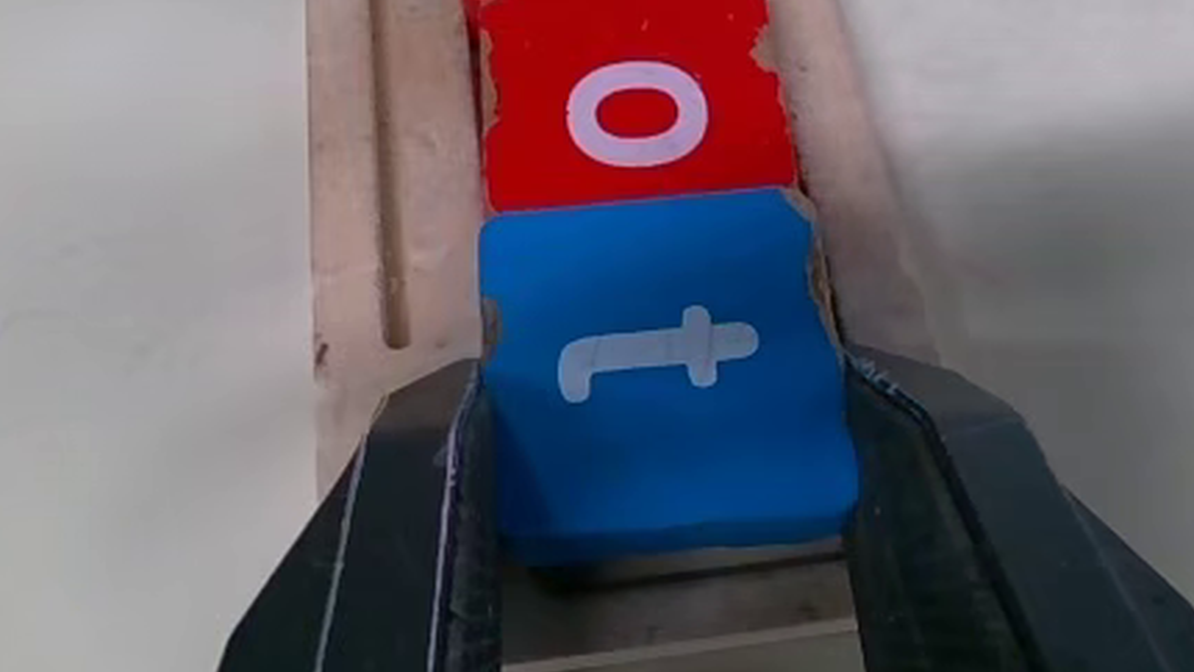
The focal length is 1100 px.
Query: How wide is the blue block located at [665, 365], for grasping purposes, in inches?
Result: About 1.2 inches.
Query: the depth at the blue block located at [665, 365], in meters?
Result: About 0.092 meters.
